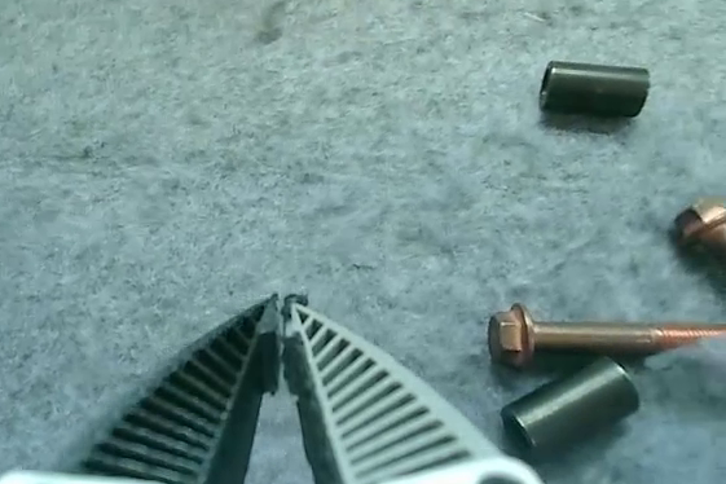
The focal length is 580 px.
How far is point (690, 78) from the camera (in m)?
0.227
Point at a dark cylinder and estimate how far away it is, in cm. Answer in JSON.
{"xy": [575, 88], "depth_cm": 21.4}
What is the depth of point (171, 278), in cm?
21.1
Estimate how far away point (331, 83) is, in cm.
24.5
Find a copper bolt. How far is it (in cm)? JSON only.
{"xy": [702, 224], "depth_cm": 18.6}
